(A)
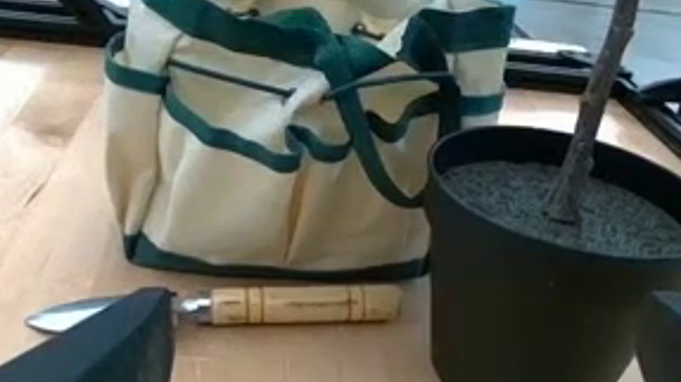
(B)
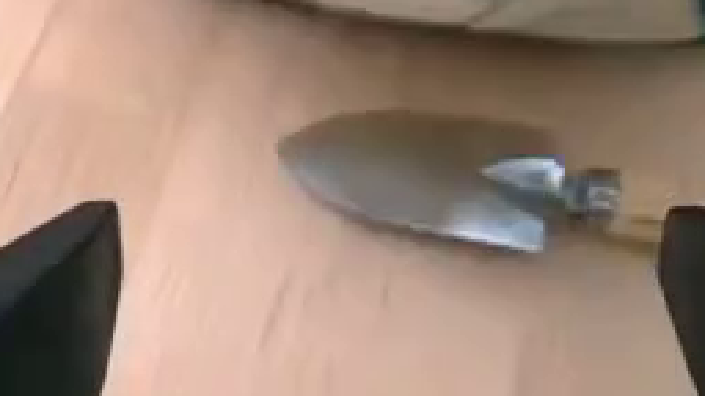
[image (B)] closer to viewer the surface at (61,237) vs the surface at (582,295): the surface at (61,237)
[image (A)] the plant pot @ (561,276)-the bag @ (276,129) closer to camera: the plant pot
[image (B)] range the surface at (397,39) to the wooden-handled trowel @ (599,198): 2.6 inches
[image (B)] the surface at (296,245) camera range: 8.6 inches
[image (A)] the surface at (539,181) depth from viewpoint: 13.8 inches
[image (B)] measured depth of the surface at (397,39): 9.4 inches
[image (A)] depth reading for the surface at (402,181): 14.0 inches
